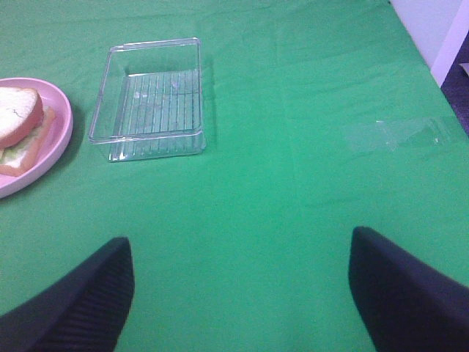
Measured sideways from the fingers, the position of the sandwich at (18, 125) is 0.246 m to the left.
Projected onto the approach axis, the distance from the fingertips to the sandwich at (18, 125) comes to 0.325 m.
